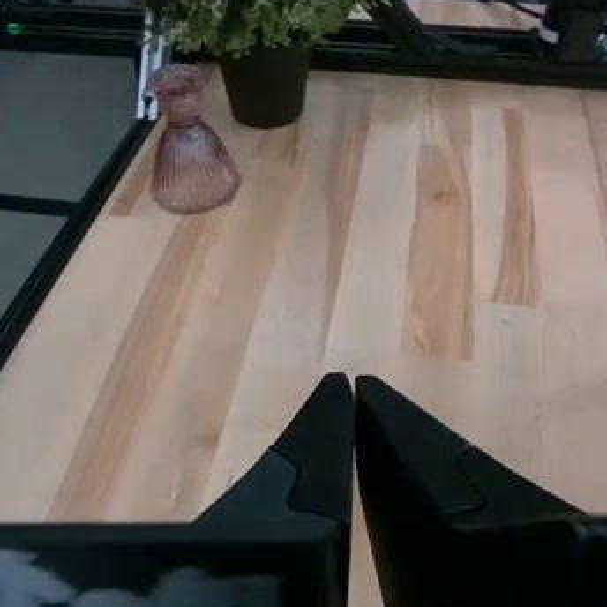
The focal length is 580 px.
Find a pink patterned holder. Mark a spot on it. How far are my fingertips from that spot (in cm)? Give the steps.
Where the fingertips would meet: at (364, 407), depth: about 10.9 cm
Pink patterned holder: at (194, 186), depth: about 42.2 cm
Forward = object depth - fingertip depth = 42.2 - 10.9 = 31.3 cm
Right of the fingertips: about -9.4 cm
Down from the fingertips: about -10.9 cm
Distance = sqrt(forward^2 + right^2 + down^2) = sqrt(31.3^2 + (-9.4)^2 + (-10.9)^2) = 34.5 cm
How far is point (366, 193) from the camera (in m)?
0.440
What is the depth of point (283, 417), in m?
0.316
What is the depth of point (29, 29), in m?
0.600
